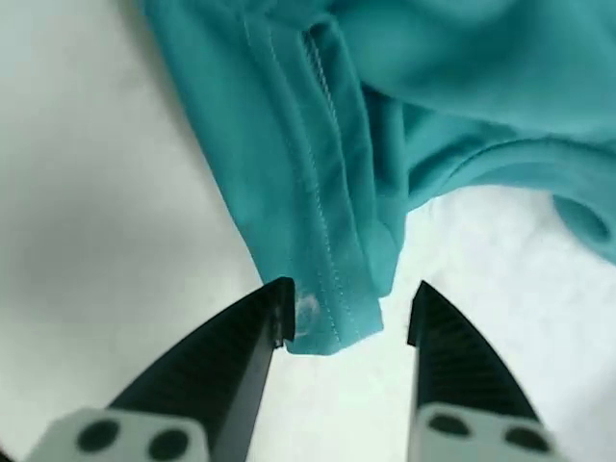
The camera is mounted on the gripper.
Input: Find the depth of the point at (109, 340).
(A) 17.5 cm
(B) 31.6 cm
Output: (A) 17.5 cm
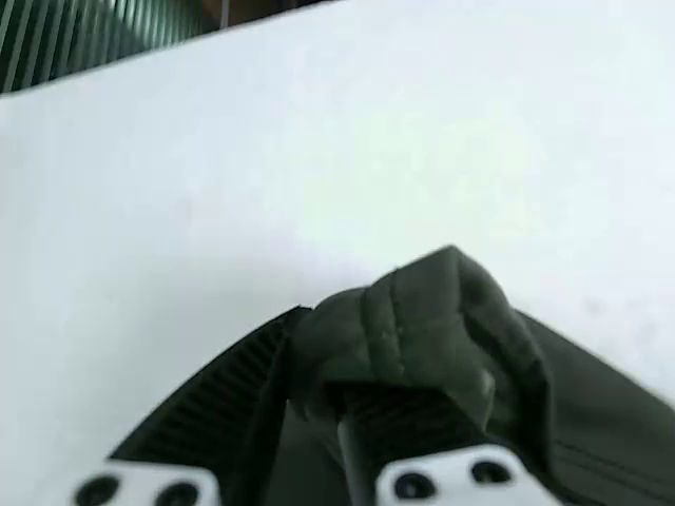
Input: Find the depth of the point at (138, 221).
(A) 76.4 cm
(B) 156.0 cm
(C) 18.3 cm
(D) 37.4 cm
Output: (D) 37.4 cm
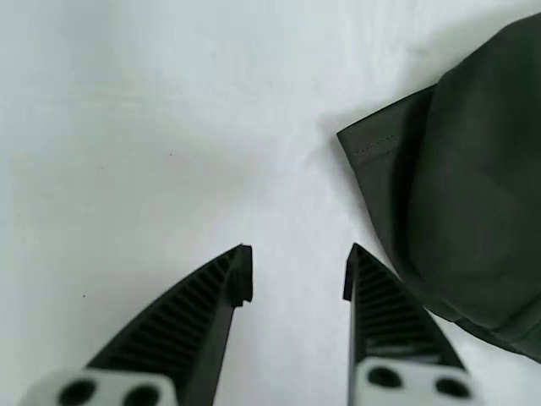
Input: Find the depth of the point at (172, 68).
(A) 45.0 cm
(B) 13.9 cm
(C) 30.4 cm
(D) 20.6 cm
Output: (D) 20.6 cm
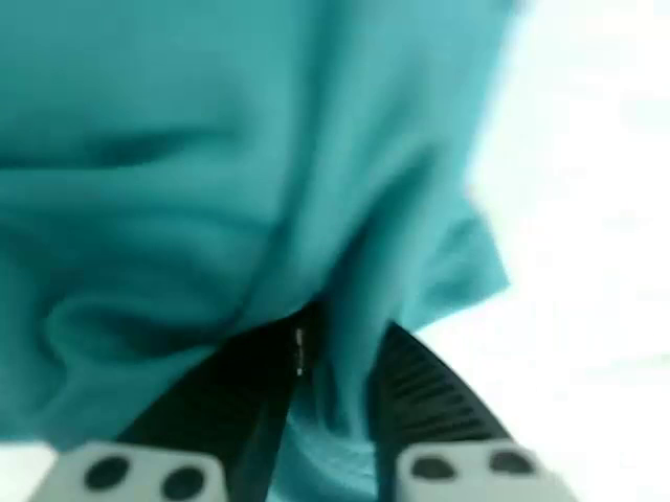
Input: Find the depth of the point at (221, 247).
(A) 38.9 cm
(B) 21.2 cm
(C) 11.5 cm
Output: (C) 11.5 cm
